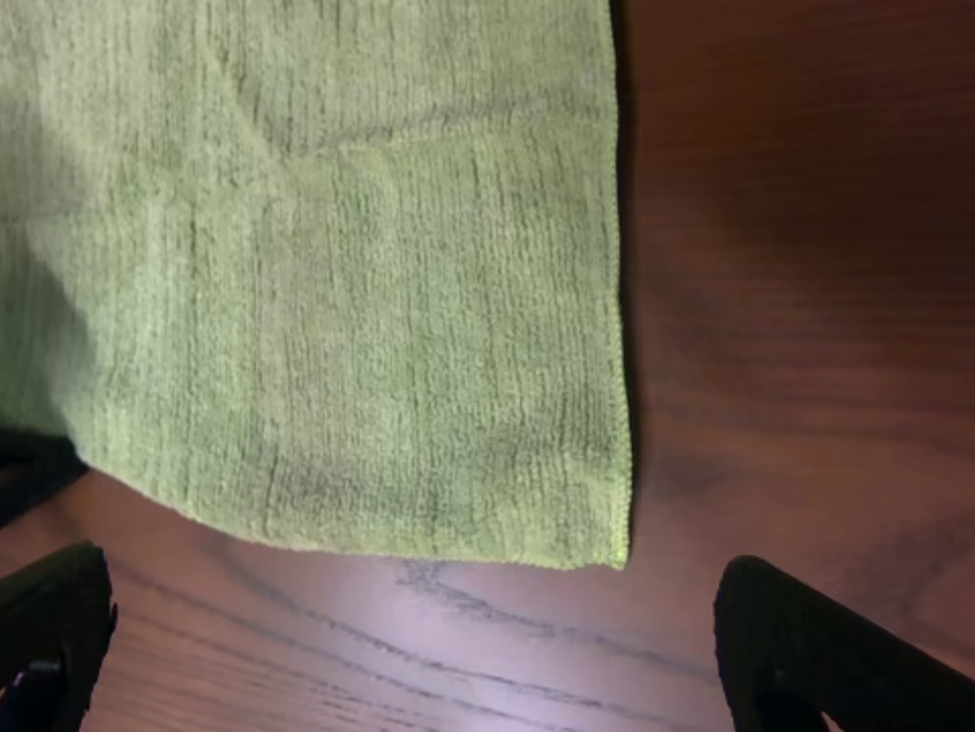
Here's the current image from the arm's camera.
[INFO] left or right the cloth at pixel [299, 316]: left
